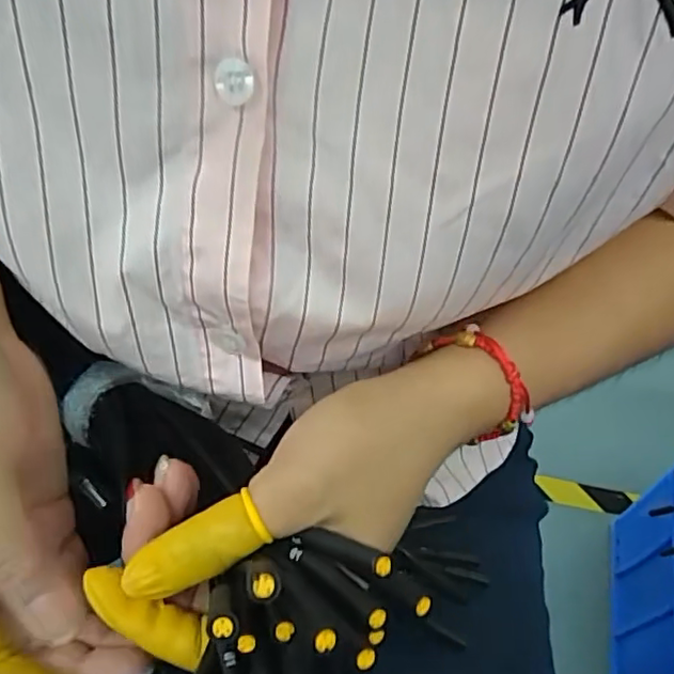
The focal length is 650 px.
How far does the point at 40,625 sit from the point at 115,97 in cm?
16.8

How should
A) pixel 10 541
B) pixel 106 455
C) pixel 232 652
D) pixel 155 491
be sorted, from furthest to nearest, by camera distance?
pixel 106 455 → pixel 155 491 → pixel 10 541 → pixel 232 652

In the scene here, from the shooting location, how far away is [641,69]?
195 mm

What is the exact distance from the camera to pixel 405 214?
21.7 cm

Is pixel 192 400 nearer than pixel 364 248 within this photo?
No

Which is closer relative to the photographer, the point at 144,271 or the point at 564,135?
the point at 564,135

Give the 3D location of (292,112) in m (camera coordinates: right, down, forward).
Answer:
(-0.013, -0.064, 0.214)

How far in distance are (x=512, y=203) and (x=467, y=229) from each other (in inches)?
0.61

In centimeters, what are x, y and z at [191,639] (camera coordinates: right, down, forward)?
(-4.8, 10.1, 20.1)

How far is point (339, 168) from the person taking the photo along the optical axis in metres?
0.215

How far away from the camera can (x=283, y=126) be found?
8.49 inches

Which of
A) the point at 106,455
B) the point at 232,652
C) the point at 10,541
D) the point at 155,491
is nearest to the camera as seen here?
the point at 232,652

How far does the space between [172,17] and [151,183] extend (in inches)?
1.82

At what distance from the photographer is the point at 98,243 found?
235 mm

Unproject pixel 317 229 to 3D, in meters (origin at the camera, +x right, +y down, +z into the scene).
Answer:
(-0.006, -0.032, 0.224)

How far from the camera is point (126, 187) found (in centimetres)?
22.8

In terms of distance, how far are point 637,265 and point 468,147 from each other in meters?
0.135

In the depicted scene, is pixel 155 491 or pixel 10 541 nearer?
pixel 10 541

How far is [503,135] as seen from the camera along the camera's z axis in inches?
8.04

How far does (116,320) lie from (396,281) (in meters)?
0.102

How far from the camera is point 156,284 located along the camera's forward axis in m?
0.236

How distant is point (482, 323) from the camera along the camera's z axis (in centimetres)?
27.5
